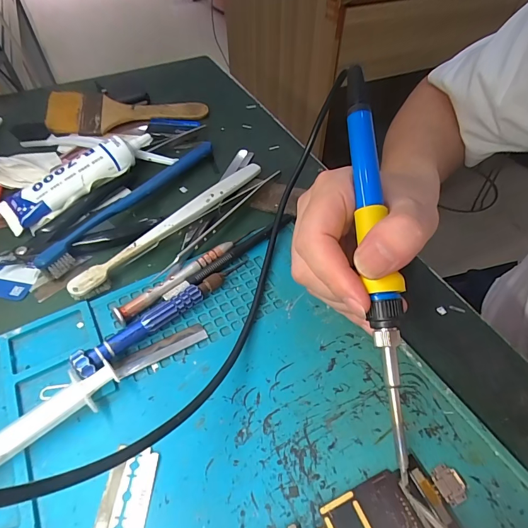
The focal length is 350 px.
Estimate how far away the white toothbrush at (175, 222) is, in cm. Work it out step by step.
Opposite edges: (69, 293), (260, 166)
True size across the view ≈ 18.0 cm
Apparent size = √((260 - 69)² + (293 - 166)²) = 229 px
Depth = focal length × true size / apparent size = 350 × 18.0 / 229 = 27.5 cm
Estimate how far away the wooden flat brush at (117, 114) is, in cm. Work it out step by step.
Opposite edges: (45, 111), (206, 117)
True size across the view ≈ 17.6 cm
Apparent size = √((206 - 45)² + (117 - 111)²) = 161 px
Depth = focal length × true size / apparent size = 350 × 17.6 / 161 = 38.3 cm
